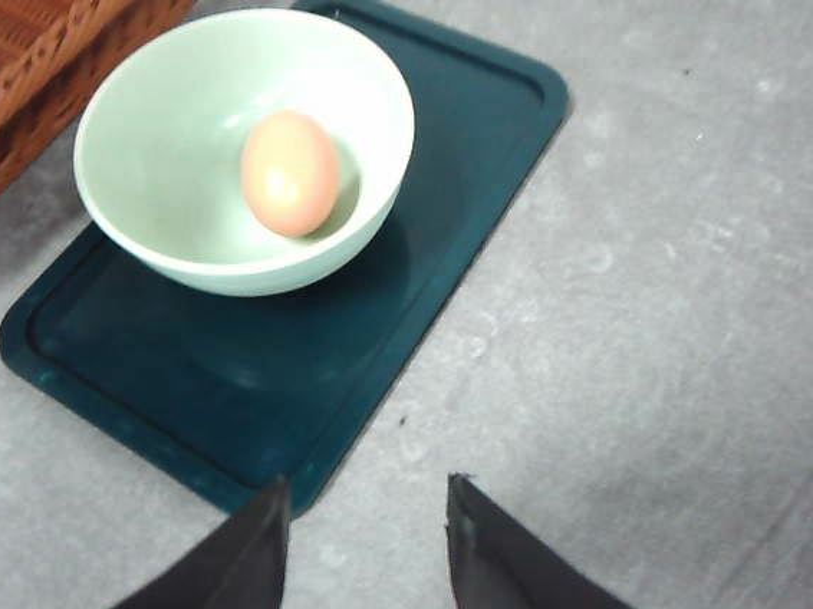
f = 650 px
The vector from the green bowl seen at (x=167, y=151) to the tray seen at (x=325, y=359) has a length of 120 mm.
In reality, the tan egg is 42 mm wide.
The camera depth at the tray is 279 mm.
